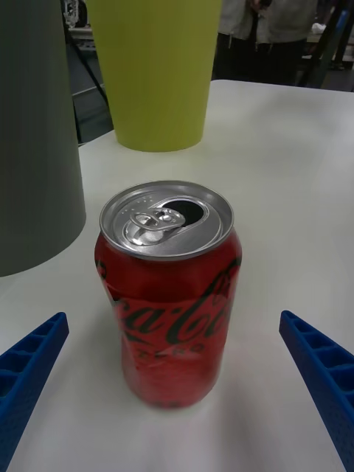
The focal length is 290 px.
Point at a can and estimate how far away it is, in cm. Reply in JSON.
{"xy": [169, 291], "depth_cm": 10.6}
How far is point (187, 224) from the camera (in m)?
0.12
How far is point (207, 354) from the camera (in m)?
0.14
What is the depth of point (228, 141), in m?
0.52
